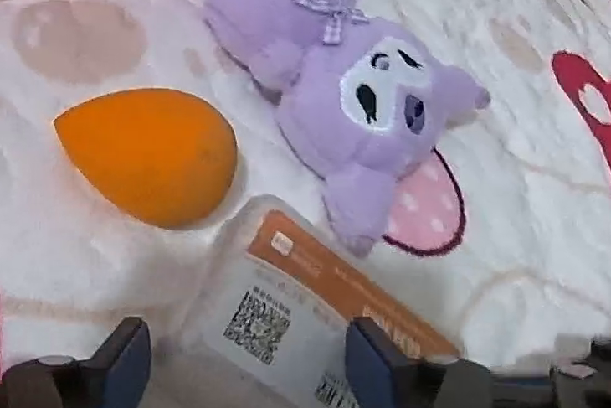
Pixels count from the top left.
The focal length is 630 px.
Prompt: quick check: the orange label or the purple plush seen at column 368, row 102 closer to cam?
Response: The orange label.

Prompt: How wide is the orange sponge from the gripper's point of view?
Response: 46 mm.

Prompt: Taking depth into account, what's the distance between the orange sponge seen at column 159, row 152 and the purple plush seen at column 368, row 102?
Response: 82 mm.

